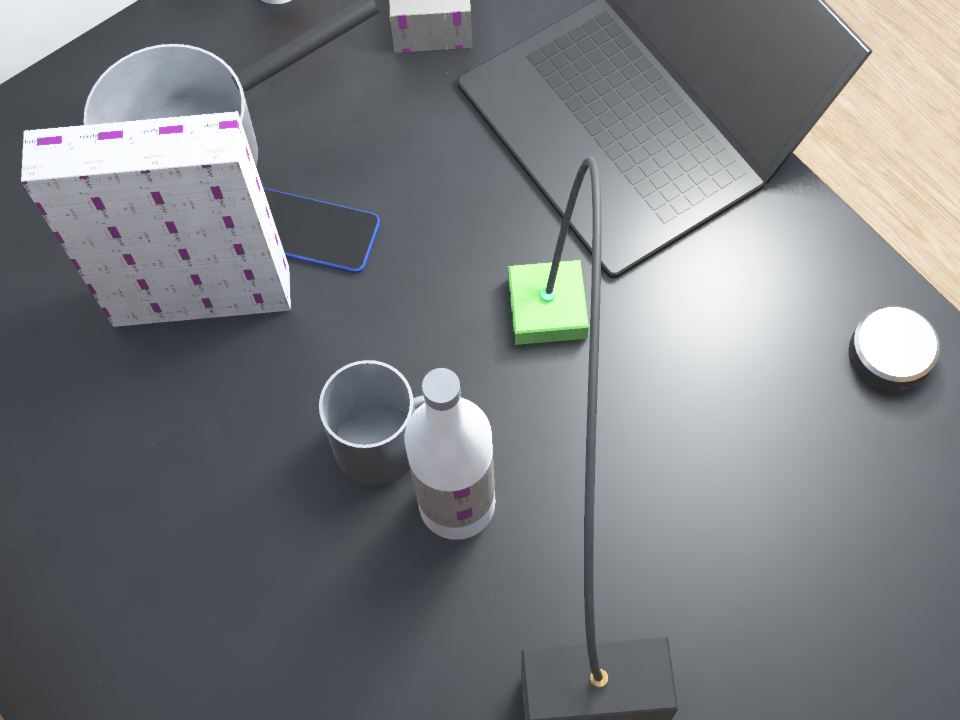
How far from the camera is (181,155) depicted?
1188 millimetres

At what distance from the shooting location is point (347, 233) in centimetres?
148.1

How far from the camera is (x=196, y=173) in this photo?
119.6cm

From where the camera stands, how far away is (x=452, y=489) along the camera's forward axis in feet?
3.961

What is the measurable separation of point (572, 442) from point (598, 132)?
362mm

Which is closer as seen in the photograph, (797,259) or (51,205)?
(51,205)

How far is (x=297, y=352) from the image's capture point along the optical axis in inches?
56.49

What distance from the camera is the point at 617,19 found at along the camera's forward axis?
1581 millimetres

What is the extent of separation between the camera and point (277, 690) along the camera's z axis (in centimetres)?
129.4

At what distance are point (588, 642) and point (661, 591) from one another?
22.8cm

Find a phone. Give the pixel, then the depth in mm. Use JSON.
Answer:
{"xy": [323, 231], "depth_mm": 1483}

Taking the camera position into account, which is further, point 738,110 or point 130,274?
point 738,110

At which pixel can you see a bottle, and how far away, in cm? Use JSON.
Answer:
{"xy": [451, 459], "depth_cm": 116.3}

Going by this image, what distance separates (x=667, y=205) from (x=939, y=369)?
1.079 ft

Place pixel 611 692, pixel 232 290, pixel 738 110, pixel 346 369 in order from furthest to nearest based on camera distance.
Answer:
pixel 738 110 > pixel 232 290 > pixel 346 369 > pixel 611 692

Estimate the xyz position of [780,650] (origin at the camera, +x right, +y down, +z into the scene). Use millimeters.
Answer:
(283, 274, 1297)

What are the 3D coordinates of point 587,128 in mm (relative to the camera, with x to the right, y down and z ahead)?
(119, -256, 1521)

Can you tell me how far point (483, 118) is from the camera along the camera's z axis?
60.67 inches

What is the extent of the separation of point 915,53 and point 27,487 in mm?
1984
